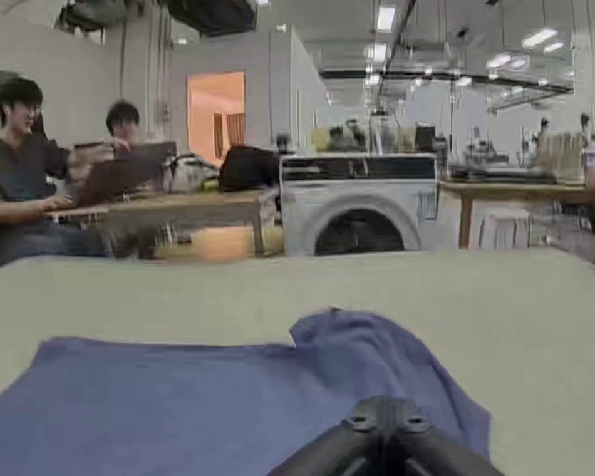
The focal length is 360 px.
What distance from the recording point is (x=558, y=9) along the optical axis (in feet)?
16.007

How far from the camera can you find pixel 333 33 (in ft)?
23.982

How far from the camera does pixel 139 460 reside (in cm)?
31.8

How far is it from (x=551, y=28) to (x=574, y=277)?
7.614 metres

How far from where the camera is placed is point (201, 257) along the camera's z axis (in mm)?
1626

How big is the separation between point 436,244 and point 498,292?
65.2 cm

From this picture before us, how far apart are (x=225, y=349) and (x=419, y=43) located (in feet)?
28.517

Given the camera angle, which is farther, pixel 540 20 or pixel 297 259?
pixel 540 20

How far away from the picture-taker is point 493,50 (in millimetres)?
6961

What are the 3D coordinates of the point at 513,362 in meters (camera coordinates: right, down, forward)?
(0.298, 0.180, 0.417)

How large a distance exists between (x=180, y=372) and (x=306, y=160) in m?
0.963

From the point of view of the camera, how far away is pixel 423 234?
4.237ft

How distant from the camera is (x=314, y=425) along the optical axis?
36.5 cm

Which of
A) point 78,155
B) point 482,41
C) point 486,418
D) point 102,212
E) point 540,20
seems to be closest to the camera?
point 486,418

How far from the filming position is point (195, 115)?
21.032 ft

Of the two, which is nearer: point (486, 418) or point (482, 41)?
point (486, 418)

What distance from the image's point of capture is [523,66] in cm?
654.6

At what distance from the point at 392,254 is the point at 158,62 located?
20.489 ft

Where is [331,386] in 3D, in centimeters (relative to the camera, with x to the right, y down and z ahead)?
(3.6, 18.2, 41.5)

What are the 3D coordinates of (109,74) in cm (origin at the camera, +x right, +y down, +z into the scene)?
(-338.7, -274.0, 532.7)

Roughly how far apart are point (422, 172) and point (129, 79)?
234.30 inches

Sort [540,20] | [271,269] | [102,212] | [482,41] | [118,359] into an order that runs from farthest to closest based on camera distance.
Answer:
[482,41] > [540,20] > [102,212] > [271,269] > [118,359]

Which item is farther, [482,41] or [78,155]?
[482,41]
